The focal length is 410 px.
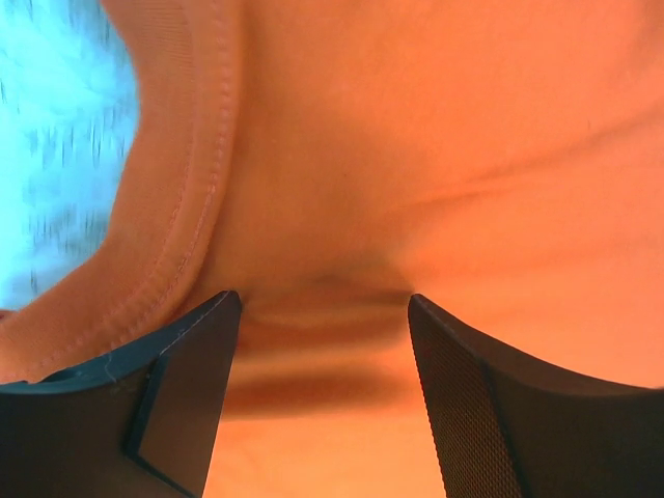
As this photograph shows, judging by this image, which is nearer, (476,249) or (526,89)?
(526,89)

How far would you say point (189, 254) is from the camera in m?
0.14

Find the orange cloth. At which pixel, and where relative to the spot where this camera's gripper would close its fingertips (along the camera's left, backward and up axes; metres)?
(415, 156), offset (-0.031, 0.018, 0.049)

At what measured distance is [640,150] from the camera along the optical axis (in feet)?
0.45

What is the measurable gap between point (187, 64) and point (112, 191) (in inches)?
1.88

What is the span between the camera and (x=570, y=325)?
6.66 inches

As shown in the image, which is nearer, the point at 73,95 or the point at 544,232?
the point at 73,95

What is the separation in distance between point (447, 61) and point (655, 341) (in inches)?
6.16

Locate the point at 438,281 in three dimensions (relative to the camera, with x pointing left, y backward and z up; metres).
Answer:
(-0.043, -0.154, -0.011)

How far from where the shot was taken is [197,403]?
0.10 m

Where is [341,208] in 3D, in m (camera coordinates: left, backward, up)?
(-0.006, -0.136, 0.015)

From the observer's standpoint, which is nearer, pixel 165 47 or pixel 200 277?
pixel 165 47

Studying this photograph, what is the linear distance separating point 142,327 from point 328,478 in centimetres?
12.3

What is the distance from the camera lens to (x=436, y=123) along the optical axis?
128 millimetres

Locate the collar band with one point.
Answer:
(182, 197)

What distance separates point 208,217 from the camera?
132 millimetres

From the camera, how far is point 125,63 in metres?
0.11

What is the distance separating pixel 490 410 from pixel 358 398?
0.11 m

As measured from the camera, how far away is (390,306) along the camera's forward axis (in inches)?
6.11
